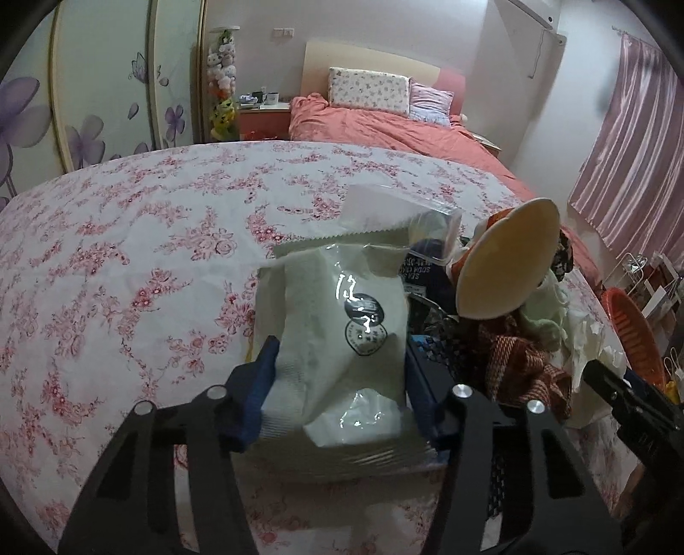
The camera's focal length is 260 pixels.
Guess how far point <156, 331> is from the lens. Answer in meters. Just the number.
0.133

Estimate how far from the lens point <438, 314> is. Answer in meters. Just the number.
0.150

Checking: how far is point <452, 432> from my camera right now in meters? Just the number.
0.062

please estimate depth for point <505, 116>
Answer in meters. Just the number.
2.053

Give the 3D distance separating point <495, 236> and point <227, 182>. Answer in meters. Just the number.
0.259

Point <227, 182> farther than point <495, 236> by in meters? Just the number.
0.127

